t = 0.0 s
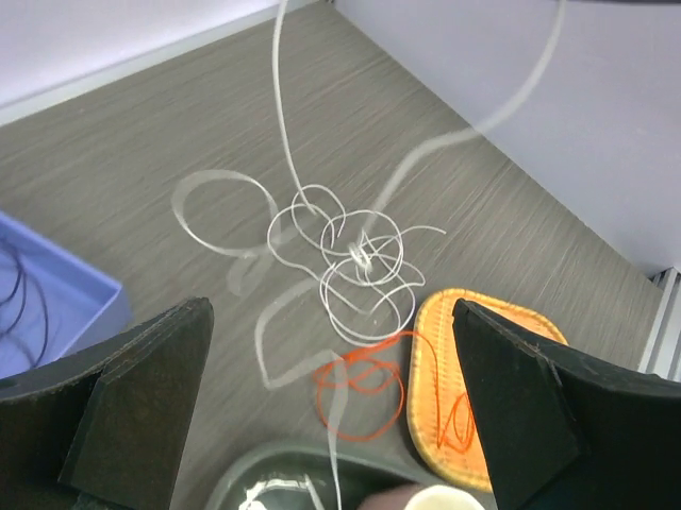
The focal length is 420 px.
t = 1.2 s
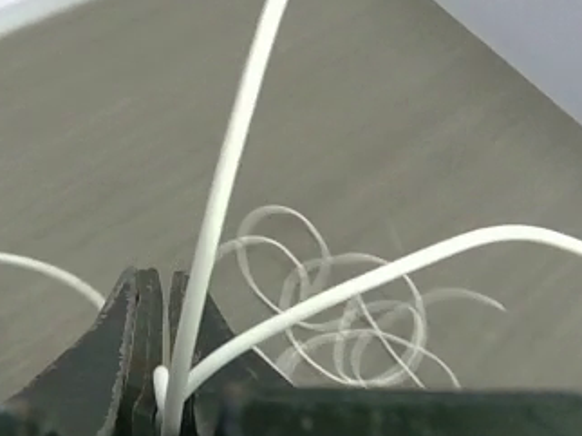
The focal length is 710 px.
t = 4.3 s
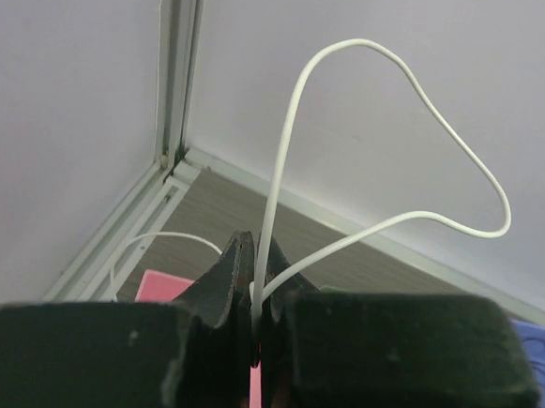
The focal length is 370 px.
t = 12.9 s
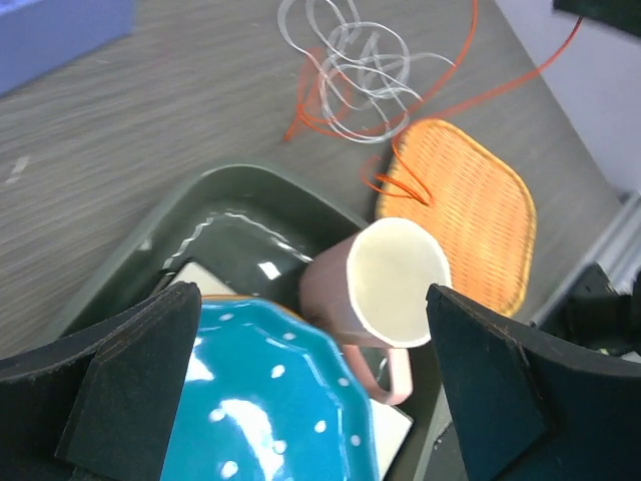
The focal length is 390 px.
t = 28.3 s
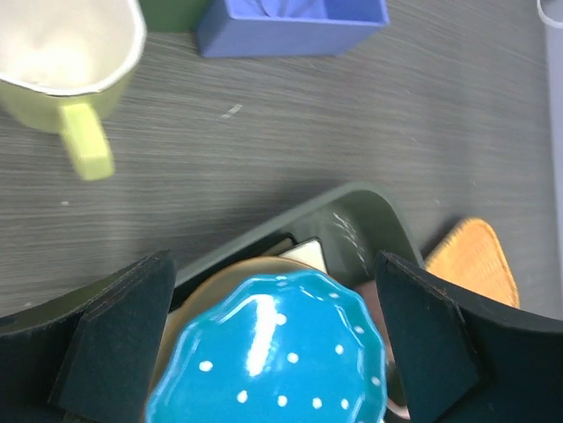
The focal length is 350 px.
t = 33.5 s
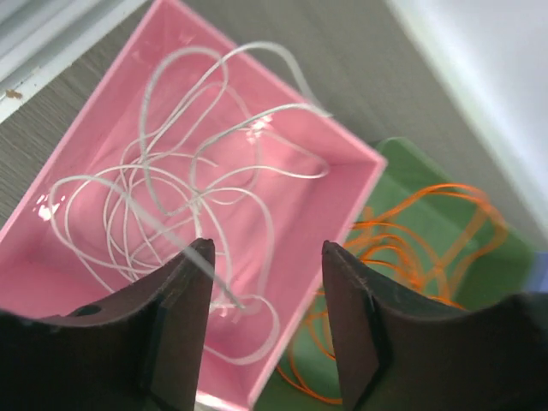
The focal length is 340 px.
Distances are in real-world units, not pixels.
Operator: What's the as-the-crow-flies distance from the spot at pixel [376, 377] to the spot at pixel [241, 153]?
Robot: approx. 18.7 cm
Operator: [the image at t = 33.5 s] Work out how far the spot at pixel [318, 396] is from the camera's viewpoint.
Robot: approx. 27.3 cm
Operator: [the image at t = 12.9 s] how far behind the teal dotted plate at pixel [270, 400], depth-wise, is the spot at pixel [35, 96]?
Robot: approx. 4.6 cm
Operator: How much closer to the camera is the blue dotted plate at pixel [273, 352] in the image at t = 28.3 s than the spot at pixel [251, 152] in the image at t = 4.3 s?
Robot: 21.4 cm
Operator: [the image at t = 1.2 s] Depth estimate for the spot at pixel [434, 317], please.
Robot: approx. 51.7 cm
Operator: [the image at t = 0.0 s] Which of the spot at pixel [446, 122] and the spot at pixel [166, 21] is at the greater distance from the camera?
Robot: the spot at pixel [446, 122]
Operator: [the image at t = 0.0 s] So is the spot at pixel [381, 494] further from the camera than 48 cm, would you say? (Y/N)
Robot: N
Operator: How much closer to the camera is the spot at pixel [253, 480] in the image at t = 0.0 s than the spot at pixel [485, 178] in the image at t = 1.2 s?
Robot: 27.1 cm
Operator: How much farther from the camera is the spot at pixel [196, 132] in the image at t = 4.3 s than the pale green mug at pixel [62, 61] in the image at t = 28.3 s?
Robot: 24.3 cm
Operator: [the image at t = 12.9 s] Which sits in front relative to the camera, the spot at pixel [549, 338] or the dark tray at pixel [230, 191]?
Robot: the spot at pixel [549, 338]
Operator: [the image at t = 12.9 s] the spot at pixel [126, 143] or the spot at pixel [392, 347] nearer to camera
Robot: the spot at pixel [392, 347]
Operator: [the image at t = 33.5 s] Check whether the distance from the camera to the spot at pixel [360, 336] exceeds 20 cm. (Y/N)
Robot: N
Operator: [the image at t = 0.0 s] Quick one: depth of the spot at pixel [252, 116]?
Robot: approx. 52.1 cm
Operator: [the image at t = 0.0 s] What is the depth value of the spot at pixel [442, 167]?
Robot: approx. 58.6 cm
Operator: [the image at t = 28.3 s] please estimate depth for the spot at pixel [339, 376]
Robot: approx. 28.6 cm
